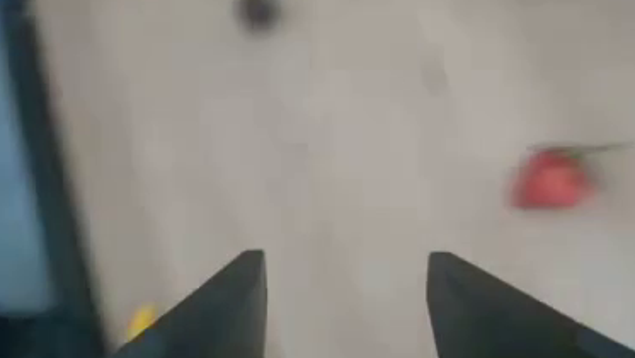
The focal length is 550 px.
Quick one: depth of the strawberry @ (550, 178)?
Around 11.1 inches.
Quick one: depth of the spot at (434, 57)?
Around 13.0 inches.
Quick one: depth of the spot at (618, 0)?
Around 12.2 inches.
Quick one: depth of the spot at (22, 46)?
Around 16.1 inches.
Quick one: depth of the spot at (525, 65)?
Around 12.4 inches.
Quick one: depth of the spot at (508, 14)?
Around 12.8 inches.
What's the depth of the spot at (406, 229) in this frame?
Around 12.2 inches.
